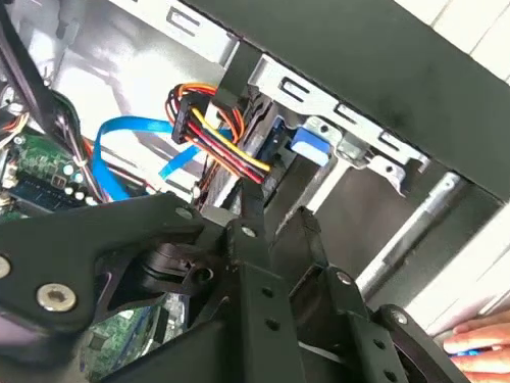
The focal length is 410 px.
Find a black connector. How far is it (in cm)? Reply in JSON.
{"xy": [192, 100], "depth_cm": 17.7}
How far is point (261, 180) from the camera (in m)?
0.184
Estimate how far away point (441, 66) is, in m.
0.147
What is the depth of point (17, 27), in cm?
24.1
